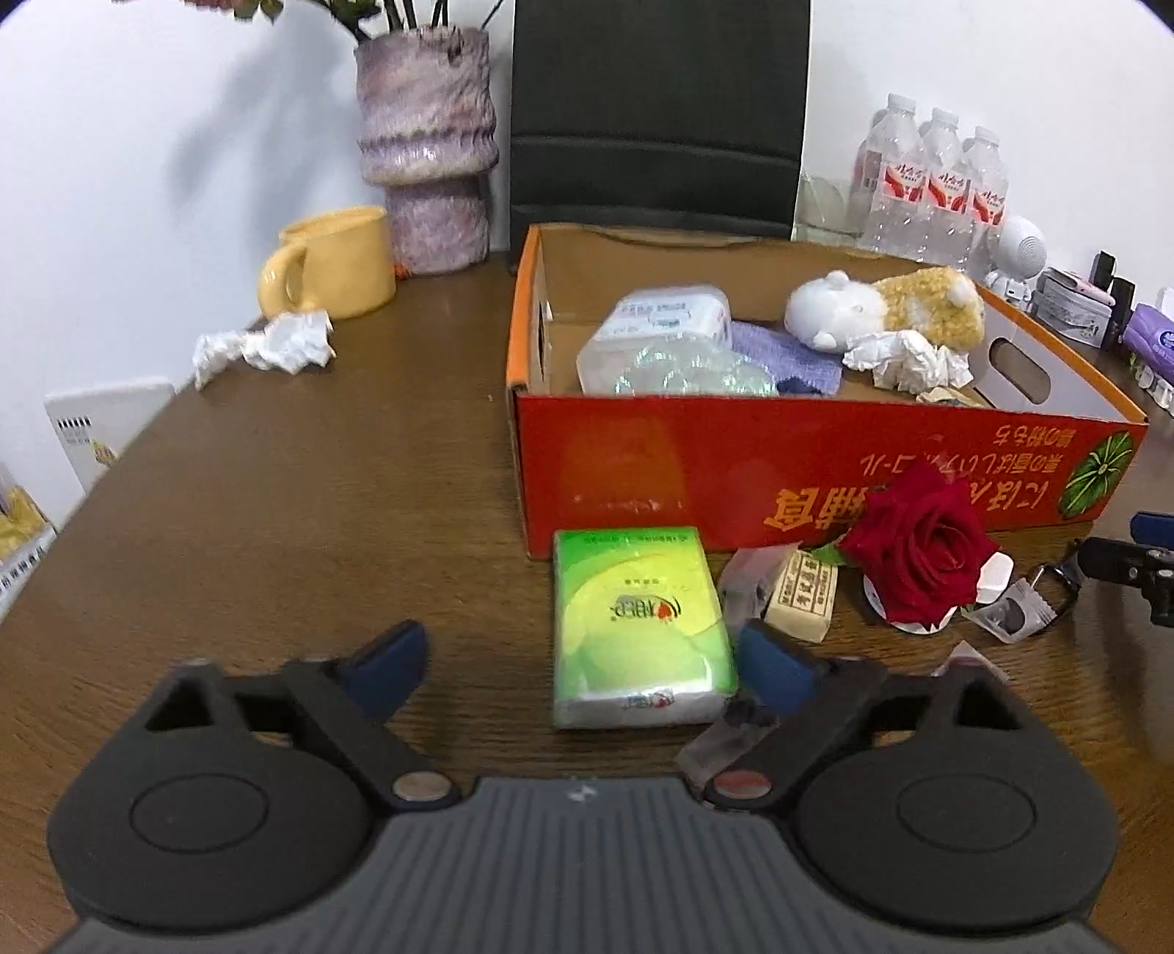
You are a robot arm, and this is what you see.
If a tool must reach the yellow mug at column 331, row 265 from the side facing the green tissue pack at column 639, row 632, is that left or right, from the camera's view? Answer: right
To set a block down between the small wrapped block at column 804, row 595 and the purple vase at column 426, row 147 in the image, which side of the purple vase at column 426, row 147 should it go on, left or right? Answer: right
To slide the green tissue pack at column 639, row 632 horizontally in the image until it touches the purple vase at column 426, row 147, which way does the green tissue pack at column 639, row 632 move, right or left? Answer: left
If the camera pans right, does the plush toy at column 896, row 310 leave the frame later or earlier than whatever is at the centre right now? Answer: later
